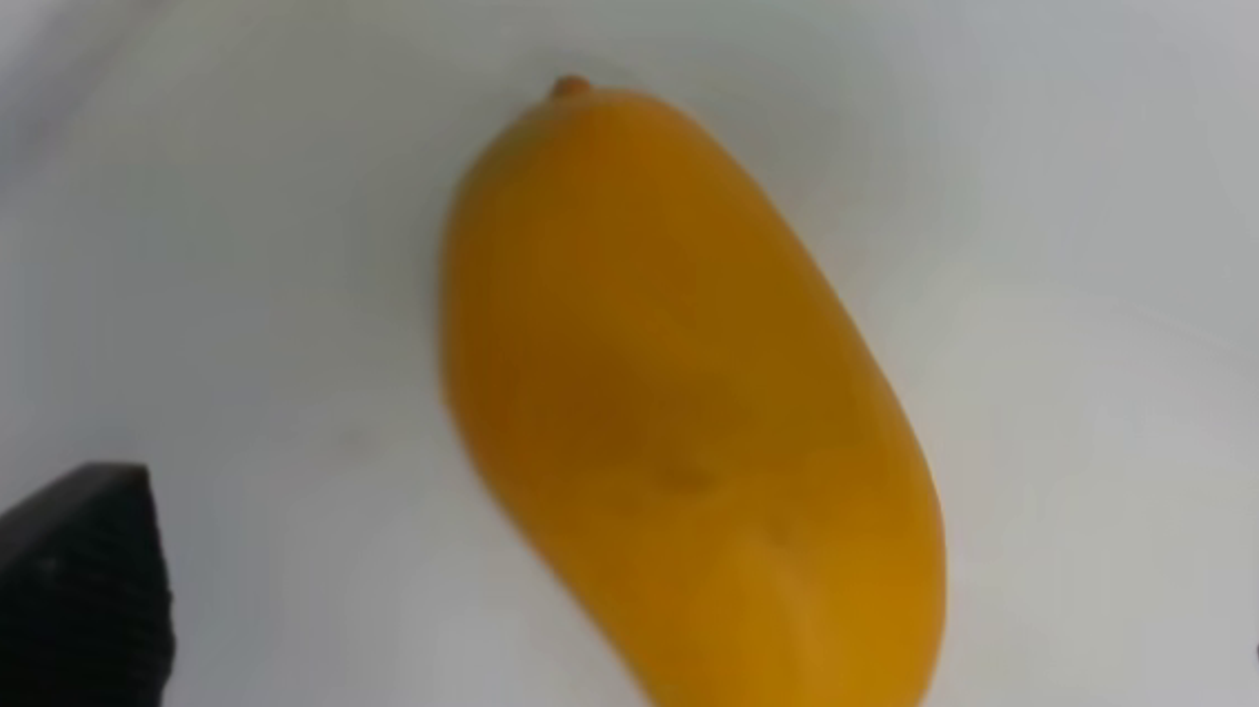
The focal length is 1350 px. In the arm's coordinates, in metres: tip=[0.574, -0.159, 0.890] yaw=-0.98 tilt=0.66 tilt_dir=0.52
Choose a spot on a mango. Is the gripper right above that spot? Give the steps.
Mango: pixel (690, 419)
Spot straight below the gripper: (667, 578)
Offset right in the image ≈ 0.003 m
Offset up in the image ≈ 0.022 m
Image right, in the arm's axes = (cos(yaw), sin(yaw)) = (cos(-0.98), sin(-0.98)) = (0.557, -0.830)
Image up, in the arm's axes = (-sin(yaw), cos(yaw)) = (0.830, 0.557)
Move = offset right × image right + offset up × image up = 0.003 × (0.557, -0.830) + 0.022 × (0.830, 0.557) = (0.020, 0.010) m
Goal = tip + move = (0.574, -0.159) + (0.020, 0.010) = (0.594, -0.149) m
Length of the move = √(0.020² + 0.010²) = 0.022 m
Lined up (within 0.02 m)? 0.022 ≥ 0.02, so no
